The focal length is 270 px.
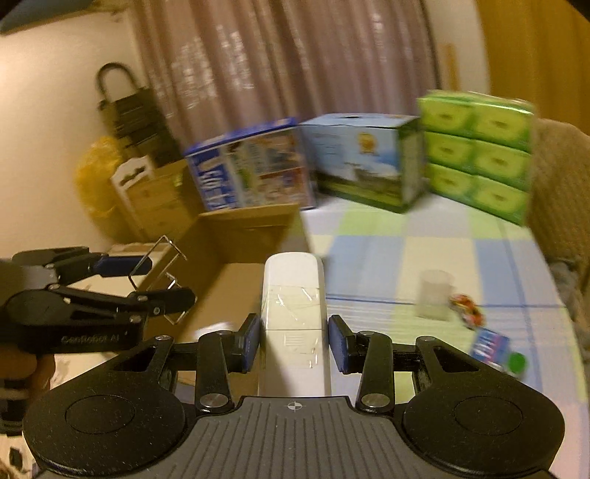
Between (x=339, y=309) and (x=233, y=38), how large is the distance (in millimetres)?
1666

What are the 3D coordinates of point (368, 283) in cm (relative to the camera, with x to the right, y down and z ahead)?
(12.7, 5.0, 45.6)

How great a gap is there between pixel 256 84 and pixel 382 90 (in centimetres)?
73.8

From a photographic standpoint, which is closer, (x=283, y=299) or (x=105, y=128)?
(x=283, y=299)

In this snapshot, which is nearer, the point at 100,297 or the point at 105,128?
the point at 100,297

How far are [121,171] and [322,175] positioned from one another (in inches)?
49.43

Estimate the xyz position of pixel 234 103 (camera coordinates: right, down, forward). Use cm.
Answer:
(-37.3, -96.1, 154.1)

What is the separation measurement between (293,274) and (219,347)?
82 millimetres

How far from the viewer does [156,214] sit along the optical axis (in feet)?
4.312

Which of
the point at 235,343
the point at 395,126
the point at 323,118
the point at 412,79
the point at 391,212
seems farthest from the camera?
the point at 412,79

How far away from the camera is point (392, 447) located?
0.042 m

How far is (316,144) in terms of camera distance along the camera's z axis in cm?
65.4

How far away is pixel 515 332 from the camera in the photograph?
0.958ft

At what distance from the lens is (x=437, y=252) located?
469 mm

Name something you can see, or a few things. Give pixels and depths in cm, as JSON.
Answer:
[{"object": "translucent cup", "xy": [434, 294], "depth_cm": 39.7}, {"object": "bed", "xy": [424, 254], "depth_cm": 47.2}, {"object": "white case", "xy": [293, 295], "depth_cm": 15.2}, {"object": "green-lidded jar", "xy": [515, 363], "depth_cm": 23.3}, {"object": "toy car", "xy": [467, 315], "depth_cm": 33.0}, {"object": "blue-labelled box", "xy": [489, 345], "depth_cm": 26.8}]

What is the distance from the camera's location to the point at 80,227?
4.366 feet

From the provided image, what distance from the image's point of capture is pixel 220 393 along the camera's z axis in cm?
6.0

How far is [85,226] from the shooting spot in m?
1.362
